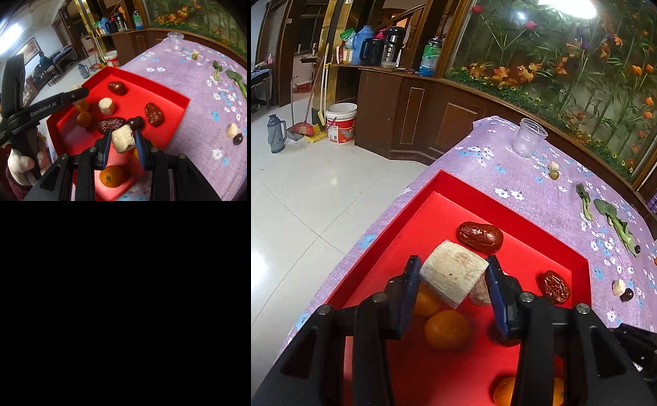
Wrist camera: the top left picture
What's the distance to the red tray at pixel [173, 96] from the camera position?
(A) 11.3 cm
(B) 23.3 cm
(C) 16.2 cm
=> C
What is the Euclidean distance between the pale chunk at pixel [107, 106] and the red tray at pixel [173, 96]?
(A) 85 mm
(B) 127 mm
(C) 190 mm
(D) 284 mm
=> B
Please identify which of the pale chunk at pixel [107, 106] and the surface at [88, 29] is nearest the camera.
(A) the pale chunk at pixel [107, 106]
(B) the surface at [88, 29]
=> A
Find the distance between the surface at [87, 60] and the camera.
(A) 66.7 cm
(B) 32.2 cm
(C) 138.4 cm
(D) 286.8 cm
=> D
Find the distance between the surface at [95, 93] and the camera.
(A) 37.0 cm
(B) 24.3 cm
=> B
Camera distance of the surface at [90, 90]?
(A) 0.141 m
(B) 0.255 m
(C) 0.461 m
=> B
